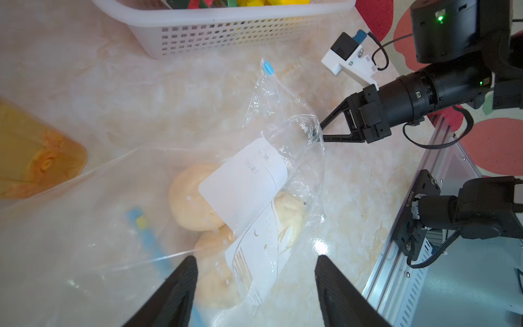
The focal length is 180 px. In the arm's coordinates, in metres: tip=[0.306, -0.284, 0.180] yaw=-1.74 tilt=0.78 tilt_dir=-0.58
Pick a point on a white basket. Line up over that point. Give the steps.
White basket: at (169, 32)
Where the gripper would land: (220, 234)
Error right in the image ~ -0.067 m
Error up in the image ~ 0.198 m
Image right, in the arm's axes = (cos(yaw), sin(yaw)) = (cos(-1.74), sin(-1.74)) = (-0.168, -0.986)
Image up, in the arm's axes = (-sin(yaw), cos(yaw)) = (0.986, -0.168)
Move = error right * image right + error up * image up = -0.067 * (-0.168, -0.986) + 0.198 * (0.986, -0.168) = (0.206, 0.033) m
New position = tip + move = (0.306, -0.284) + (0.206, 0.033) = (0.512, -0.251) m
Length of the move = sqrt(0.206**2 + 0.033**2) = 0.209 m
Lined up already (within 0.02 m)? 0.209 >= 0.02, so no
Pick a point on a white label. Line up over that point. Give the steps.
White label: at (253, 176)
Where the gripper would land: (220, 234)
Error right in the image ~ 0.010 m
Error up in the image ~ 0.048 m
Image right, in the arm's axes = (cos(yaw), sin(yaw)) = (cos(-1.74), sin(-1.74)) = (-0.168, -0.986)
Image up, in the arm's axes = (-sin(yaw), cos(yaw)) = (0.986, -0.168)
Move = error right * image right + error up * image up = 0.010 * (-0.168, -0.986) + 0.048 * (0.986, -0.168) = (0.046, -0.018) m
New position = tip + move = (0.306, -0.284) + (0.046, -0.018) = (0.352, -0.302) m
Length of the move = sqrt(0.046**2 + (-0.018)**2) = 0.049 m
Lined up already (within 0.02 m)? 0.049 >= 0.02, so no
